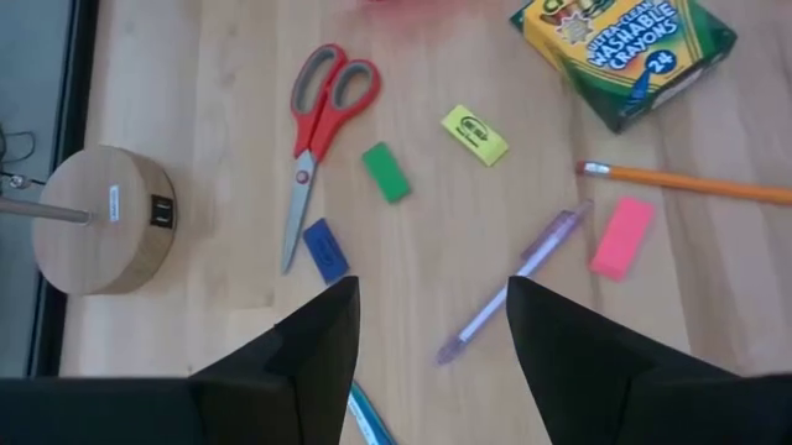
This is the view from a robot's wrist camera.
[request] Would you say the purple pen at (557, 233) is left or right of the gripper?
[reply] Right
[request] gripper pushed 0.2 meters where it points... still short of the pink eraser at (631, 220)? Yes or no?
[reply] No
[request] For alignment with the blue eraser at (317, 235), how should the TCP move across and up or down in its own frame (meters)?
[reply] Left by 0.074 meters and down by 0.058 meters
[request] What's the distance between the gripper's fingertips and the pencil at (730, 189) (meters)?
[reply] 0.218 meters
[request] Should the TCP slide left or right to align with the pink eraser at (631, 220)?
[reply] Right
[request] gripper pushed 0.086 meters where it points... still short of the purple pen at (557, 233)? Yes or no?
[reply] Yes
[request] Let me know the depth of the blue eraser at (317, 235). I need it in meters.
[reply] 0.312 meters
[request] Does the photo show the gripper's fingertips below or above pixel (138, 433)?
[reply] Above
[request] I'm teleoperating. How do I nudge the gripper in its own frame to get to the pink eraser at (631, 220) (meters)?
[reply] Right by 0.130 meters, down by 0.023 meters and forward by 0.131 meters
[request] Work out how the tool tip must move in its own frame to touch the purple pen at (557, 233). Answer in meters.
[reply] Right by 0.089 meters, down by 0.035 meters and forward by 0.139 meters
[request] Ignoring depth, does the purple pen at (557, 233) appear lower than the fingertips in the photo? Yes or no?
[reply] No
